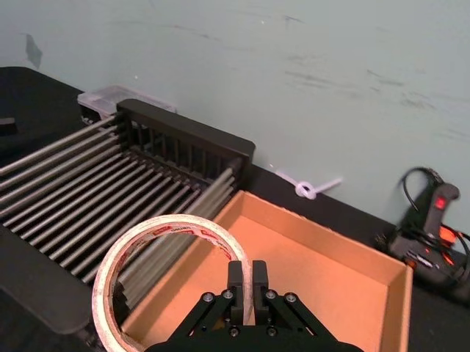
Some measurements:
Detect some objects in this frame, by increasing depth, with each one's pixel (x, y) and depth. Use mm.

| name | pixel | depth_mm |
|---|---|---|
| orange cardboard box | [360, 293] | 306 |
| black handheld tool | [438, 254] | 307 |
| black metal dish rack | [63, 204] | 359 |
| white plastic clip | [303, 188] | 427 |
| clear plastic container | [103, 101] | 499 |

